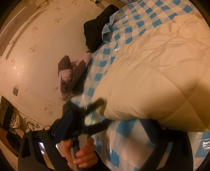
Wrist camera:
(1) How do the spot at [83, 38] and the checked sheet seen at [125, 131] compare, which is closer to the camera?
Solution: checked sheet seen at [125, 131]
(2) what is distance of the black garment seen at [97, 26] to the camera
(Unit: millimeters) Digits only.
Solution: 655
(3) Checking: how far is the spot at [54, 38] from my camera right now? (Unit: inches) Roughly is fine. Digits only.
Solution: 27
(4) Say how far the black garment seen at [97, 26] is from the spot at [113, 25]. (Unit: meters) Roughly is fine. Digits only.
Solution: 0.19
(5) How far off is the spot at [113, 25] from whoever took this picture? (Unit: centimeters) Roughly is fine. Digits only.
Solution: 57
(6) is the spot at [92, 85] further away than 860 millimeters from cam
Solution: nope
